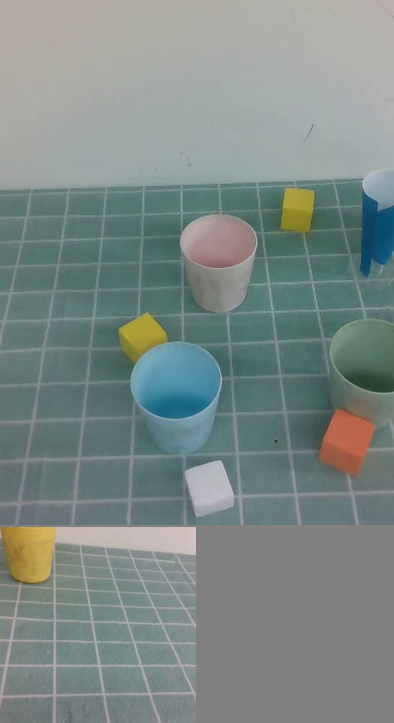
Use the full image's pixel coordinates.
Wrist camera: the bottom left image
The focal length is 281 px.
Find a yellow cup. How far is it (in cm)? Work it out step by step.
Position in the image: (29, 553)
Endpoints: (6, 555), (53, 555)
Size in the image = 53 - 6 = 47 px
Actual size: about 6.5 cm
Depth = focal length * actual size / size in the image = 281 * 6.5 / 47 = 38.9 cm
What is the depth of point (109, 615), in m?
0.400
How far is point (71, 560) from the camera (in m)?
0.508
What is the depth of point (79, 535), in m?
0.562
